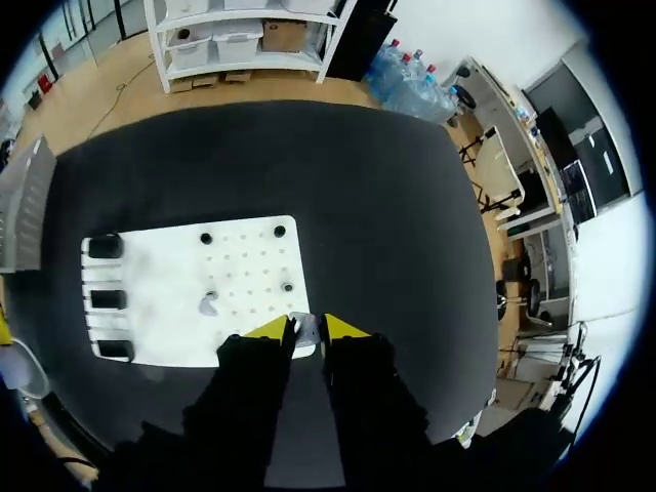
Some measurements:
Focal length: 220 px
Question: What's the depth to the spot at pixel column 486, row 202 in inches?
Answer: The depth of the spot at pixel column 486, row 202 is 41.1 inches.

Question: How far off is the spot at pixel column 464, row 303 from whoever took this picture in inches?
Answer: Seen from the camera, the spot at pixel column 464, row 303 lies at a depth of 11.4 inches.

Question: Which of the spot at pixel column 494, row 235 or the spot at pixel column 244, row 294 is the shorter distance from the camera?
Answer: Between the spot at pixel column 494, row 235 and the spot at pixel column 244, row 294, the one closer to the camera is the spot at pixel column 244, row 294.

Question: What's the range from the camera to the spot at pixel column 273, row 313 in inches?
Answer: The spot at pixel column 273, row 313 appears at a camera distance of 8.5 inches.

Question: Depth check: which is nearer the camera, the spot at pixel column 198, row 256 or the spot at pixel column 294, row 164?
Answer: Comparing the spot at pixel column 198, row 256 with the spot at pixel column 294, row 164, the nearer to the camera is the spot at pixel column 198, row 256.

